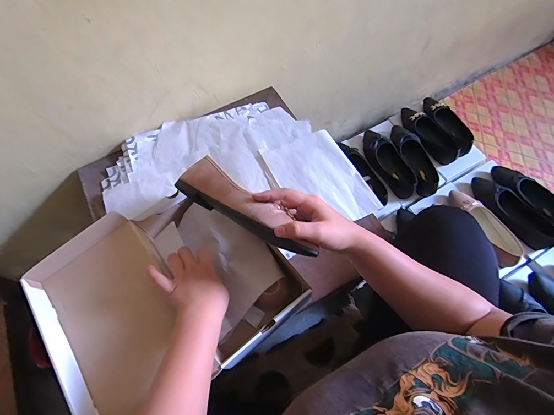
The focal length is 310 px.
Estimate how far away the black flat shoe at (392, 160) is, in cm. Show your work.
Edges: (365, 131), (411, 196)
Actual size across the line of sight ~ 24.4 cm
Size in the image = sqrt((411 - 365)**2 + (196 - 131)**2) = 80 px
Depth = focal length * actual size / size in the image = 310 * 24.4 / 80 = 94.5 cm
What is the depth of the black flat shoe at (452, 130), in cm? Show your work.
Edges: (426, 97), (469, 151)
Actual size across the line of sight ~ 22.4 cm
Size in the image = sqrt((469 - 426)**2 + (151 - 97)**2) = 69 px
Depth = focal length * actual size / size in the image = 310 * 22.4 / 69 = 100.6 cm
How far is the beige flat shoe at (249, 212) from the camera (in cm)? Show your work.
Edges: (188, 167), (313, 256)
Actual size across the line of sight ~ 21.2 cm
Size in the image = sqrt((313 - 188)**2 + (256 - 167)**2) = 153 px
Depth = focal length * actual size / size in the image = 310 * 21.2 / 153 = 43.0 cm
